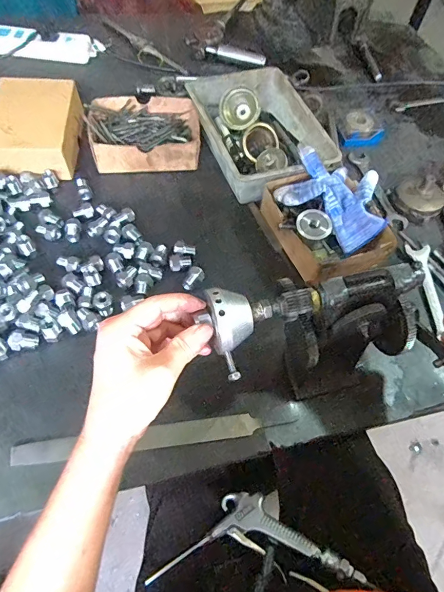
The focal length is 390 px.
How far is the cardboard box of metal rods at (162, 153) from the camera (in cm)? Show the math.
Edges: (88, 137), (200, 137)
True size ≈ 18.4 cm
Size in pixels = 200 - 88 = 112 px
Distance = focal length · true size / size in pixels = 390 · 18.4 / 112 = 64.1 cm
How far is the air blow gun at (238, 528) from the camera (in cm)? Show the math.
Edges: (144, 581), (371, 582)
True size ≈ 27.3 cm
Size in pixels = √((371 - 144)² + (582 - 581)²) = 227 px
Distance = focal length · true size / size in pixels = 390 · 27.3 / 227 = 46.9 cm
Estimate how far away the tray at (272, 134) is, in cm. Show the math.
Edges: (201, 76), (256, 202)
True size ≈ 22.6 cm
Size in pixels = √((256 - 201)² + (202 - 76)²) = 137 px
Distance = focal length · true size / size in pixels = 390 · 22.6 / 137 = 64.3 cm
